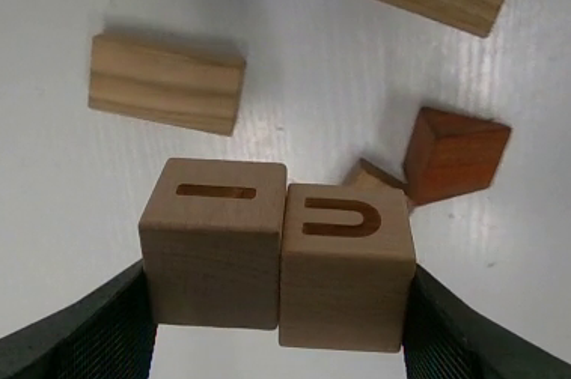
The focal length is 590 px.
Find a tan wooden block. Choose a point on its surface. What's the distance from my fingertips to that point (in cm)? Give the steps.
Where the fingertips would meet: pixel (280, 275), depth ≈ 14.9 cm
Tan wooden block: pixel (210, 227), depth ≈ 12.7 cm
Ahead = object depth - fingertip depth = 12.7 - 14.9 = -2.2 cm
Right of the fingertips ≈ -1.4 cm
Down from the fingertips ≈ -1.3 cm
Total distance = sqrt(ahead^2 + right^2 + down^2) = sqrt((-2.2)^2 + (-1.4)^2 + (-1.3)^2) = 2.9 cm
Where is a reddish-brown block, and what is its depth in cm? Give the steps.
Location: (454, 152)
Opposite edges: (444, 199), (465, 116)
Apparent size = sqrt((465 - 444)^2 + (199 - 116)^2) = 86 px
True size ≈ 3.6 cm
Distance = focal length * true size / apparent size = 590 * 3.6 / 86 = 24.7 cm
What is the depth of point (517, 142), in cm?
25.8
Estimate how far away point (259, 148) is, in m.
0.260
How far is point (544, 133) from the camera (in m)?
0.257
